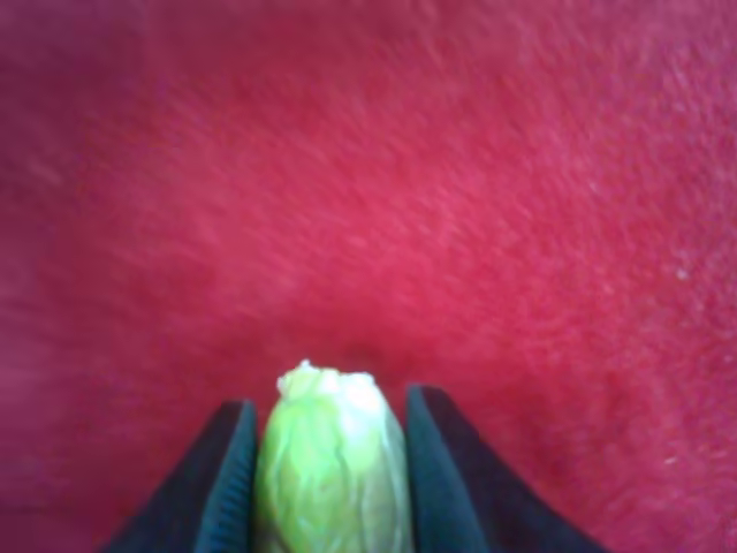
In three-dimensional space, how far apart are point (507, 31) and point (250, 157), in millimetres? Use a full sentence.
Measured in 3D, the distance from point (507, 31) to point (250, 157) is 58 millimetres.

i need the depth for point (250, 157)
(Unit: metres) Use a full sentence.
The camera is separated from point (250, 157) by 0.148 metres.

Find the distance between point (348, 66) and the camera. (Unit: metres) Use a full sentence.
Along the camera's viewing axis, point (348, 66) is 0.145 metres out.

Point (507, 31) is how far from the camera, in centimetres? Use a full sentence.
Point (507, 31) appears at a camera distance of 14.1 centimetres.

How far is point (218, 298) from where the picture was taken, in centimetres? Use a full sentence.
Point (218, 298) appears at a camera distance of 15.1 centimetres.

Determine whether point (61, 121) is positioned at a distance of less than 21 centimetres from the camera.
yes

